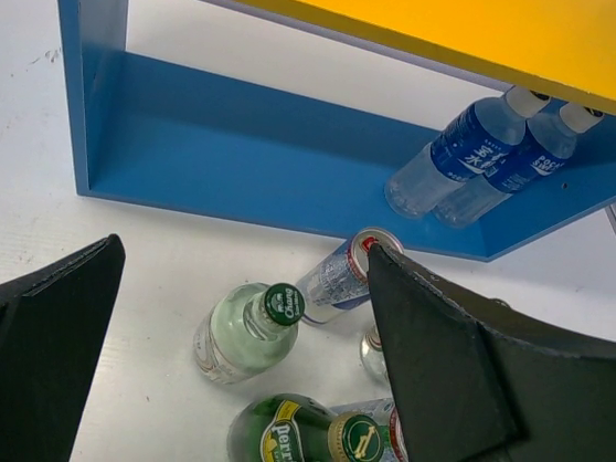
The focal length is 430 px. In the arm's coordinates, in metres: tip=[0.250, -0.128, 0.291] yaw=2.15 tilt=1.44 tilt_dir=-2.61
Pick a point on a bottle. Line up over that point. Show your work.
Bottle: pixel (485, 133)
Going straight down, the gripper lands at: (146, 376)
Offset right in the image ≈ 0.264 m
Offset up in the image ≈ 0.204 m
Image right, in the arm's axes = (cos(yaw), sin(yaw)) = (cos(2.15), sin(2.15)) = (-0.547, 0.837)
Image up, in the arm's axes = (-sin(yaw), cos(yaw)) = (-0.837, -0.547)
Move = offset right · image right + offset up · image up = 0.264 · (-0.547, 0.837) + 0.204 · (-0.837, -0.547) = (-0.315, 0.109) m
New position = tip + move = (0.250, -0.128) + (-0.315, 0.109) = (-0.065, -0.019) m
Length of the move = √((-0.315)² + 0.109²) = 0.333 m
Lined up to begin with (within 0.02 m)? 0.333 ≥ 0.02, so no
